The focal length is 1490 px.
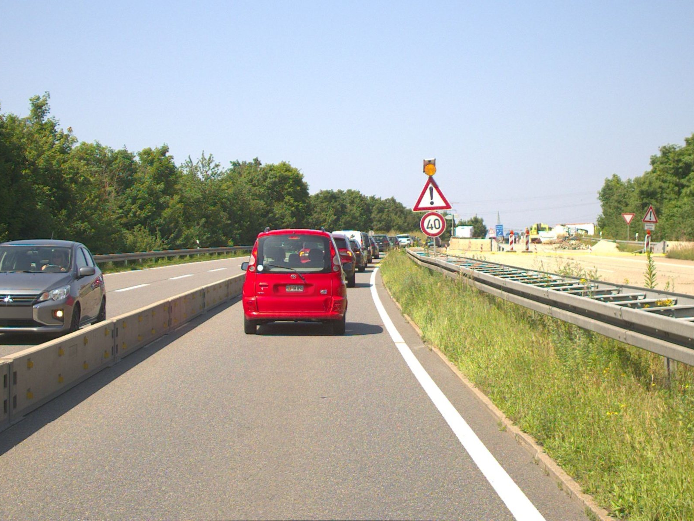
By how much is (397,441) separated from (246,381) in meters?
4.73

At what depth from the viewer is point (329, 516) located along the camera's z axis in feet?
26.9

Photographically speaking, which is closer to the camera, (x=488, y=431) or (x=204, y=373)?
(x=488, y=431)

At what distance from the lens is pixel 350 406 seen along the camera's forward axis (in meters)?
13.6

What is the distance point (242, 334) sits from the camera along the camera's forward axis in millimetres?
23371

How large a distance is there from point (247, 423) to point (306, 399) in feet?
6.56

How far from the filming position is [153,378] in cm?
1613

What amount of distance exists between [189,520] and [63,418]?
4.59 m

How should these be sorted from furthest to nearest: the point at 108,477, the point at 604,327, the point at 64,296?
the point at 64,296
the point at 604,327
the point at 108,477

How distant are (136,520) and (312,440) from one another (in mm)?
3257

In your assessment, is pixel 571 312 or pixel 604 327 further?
pixel 571 312

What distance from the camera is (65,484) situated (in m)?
9.27

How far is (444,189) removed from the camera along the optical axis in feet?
143

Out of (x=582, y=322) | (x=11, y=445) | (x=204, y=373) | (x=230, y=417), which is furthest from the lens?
(x=204, y=373)

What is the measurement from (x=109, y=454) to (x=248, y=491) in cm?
193

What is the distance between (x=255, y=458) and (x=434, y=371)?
688 cm

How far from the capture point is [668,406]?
34.3 feet

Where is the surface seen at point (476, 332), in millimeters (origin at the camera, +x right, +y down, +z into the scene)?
(1672, 919, 19163)

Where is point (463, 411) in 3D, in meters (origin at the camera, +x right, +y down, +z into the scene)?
(1.03, 1.33, 13.15)

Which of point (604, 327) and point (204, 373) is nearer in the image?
point (604, 327)

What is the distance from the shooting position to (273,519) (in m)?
8.12

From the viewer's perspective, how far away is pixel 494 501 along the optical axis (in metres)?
8.76

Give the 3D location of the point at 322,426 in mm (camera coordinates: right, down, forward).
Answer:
(-196, 1349, 12171)
